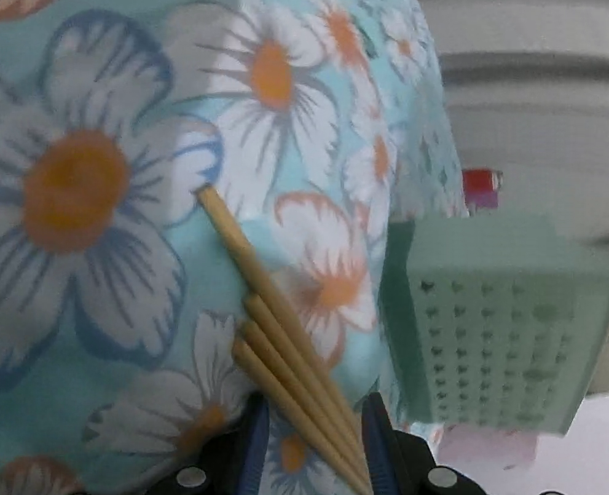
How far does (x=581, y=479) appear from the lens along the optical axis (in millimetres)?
1087

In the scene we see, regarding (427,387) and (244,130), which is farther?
(427,387)

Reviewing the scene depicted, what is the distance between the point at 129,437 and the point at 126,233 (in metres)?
0.04

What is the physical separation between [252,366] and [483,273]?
0.422 ft

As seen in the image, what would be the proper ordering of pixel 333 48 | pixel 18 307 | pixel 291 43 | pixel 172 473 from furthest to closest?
pixel 333 48 → pixel 291 43 → pixel 172 473 → pixel 18 307

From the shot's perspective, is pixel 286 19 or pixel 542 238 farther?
pixel 542 238

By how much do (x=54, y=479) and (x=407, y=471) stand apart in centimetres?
7.4

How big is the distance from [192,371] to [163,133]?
0.05 m

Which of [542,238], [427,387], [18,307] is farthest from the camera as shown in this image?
[427,387]

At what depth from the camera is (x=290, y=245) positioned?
0.10m

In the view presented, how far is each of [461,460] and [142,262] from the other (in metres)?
1.64

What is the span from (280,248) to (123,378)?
5.2 centimetres

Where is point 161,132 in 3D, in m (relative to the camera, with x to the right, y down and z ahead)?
(-0.026, -0.022, 0.065)

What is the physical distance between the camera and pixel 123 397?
59 millimetres

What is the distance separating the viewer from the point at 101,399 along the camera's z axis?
55 millimetres

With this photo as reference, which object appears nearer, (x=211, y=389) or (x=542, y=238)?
(x=211, y=389)

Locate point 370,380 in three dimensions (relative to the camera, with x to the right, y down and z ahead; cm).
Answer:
(2.8, 5.5, 15.1)

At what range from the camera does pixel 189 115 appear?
0.228 feet

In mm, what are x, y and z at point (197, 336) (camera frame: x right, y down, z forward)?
(-23, 18, 77)

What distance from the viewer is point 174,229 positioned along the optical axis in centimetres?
7.1

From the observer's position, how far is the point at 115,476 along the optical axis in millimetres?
57

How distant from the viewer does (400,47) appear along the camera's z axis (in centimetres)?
21.4

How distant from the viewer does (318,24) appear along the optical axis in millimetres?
114
